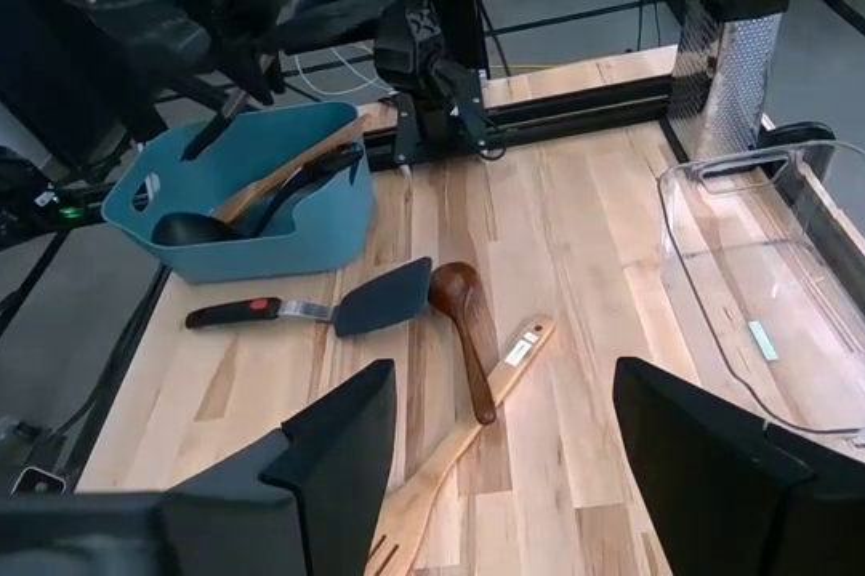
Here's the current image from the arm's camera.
**Question:** To point the jaws dead-on at the wooden spatula seen at x=410, y=501, how much should they move horizontally and vertically in the gripper's frame, in cm? A rough figure will do.
**Answer:** Go 5 centimetres left and 24 centimetres down.

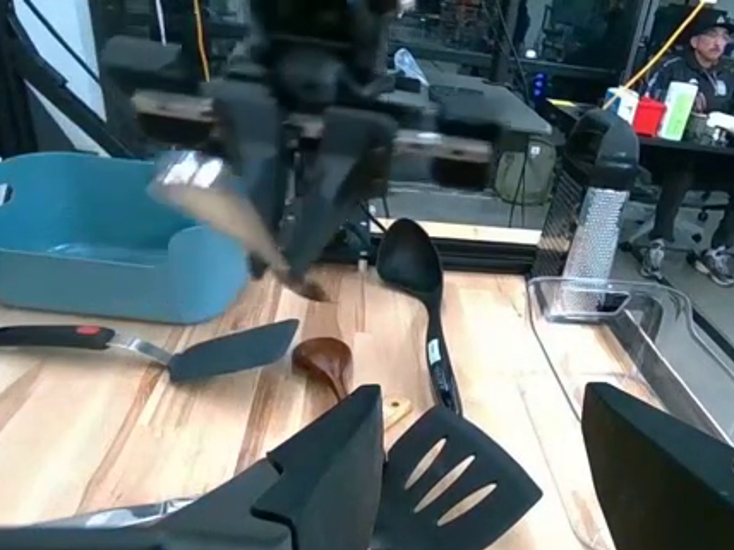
**Question:** To point the jaws dead-on at the shiny metal utensil seen at x=228, y=213, how much should they move horizontally and vertically in the gripper's frame, in cm? A rough figure will do.
**Answer:** Go 9 centimetres left and 2 centimetres up.

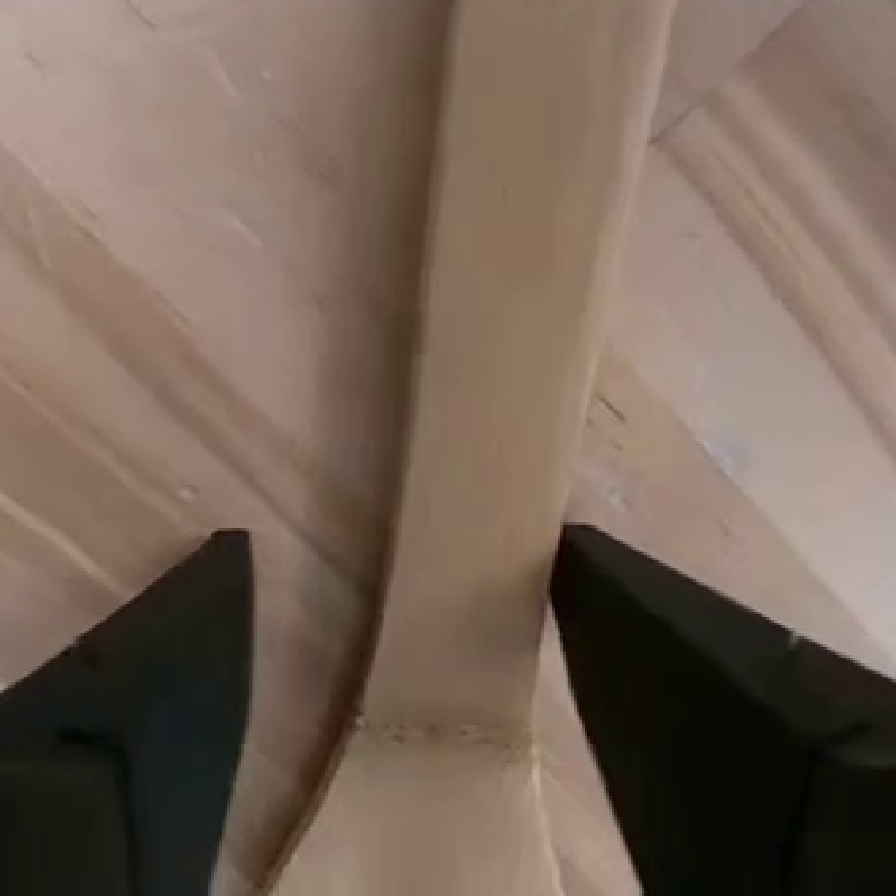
**Question:** To point the jaws dead-on at the wooden spoon, how much should they move horizontally and vertically in the gripper's frame, in cm? A rough figure will do.
**Answer:** Go 0 centimetres right and 3 centimetres down.

